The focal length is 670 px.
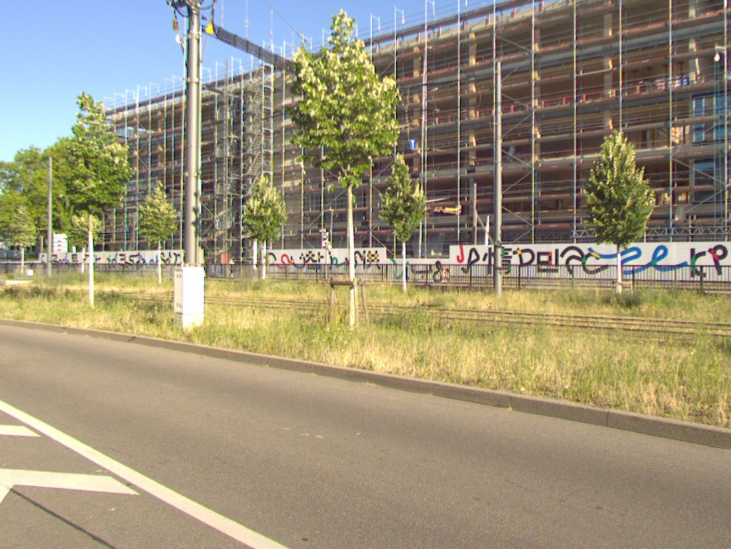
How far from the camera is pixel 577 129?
5073 cm

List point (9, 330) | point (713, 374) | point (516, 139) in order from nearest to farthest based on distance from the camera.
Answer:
point (713, 374) < point (9, 330) < point (516, 139)

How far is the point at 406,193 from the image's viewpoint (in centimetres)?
3037

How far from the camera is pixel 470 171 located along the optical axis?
51610 mm

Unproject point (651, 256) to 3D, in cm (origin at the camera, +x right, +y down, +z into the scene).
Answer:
(1575, -95, 3635)

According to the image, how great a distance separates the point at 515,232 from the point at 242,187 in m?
28.6

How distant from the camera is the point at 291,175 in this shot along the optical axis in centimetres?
6377

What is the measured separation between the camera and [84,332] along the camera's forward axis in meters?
13.5

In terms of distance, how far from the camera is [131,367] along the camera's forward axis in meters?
9.56

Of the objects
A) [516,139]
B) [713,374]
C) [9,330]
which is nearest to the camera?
[713,374]

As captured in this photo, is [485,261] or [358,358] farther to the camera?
[485,261]

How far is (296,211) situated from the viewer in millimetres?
64334

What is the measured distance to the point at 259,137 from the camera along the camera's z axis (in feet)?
216

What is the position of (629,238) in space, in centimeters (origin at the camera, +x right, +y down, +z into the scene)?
(944, -126, 2357)

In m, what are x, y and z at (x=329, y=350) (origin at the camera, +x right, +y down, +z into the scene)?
(-0.55, 1.11, 10.20)

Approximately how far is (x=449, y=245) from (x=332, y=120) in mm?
39256

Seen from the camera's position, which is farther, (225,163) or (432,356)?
(225,163)

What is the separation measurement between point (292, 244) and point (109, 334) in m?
52.1

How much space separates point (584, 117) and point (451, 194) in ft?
56.5

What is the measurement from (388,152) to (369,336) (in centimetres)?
343

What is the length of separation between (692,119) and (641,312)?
2640 centimetres

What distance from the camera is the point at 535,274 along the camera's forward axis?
133 ft

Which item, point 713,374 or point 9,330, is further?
point 9,330
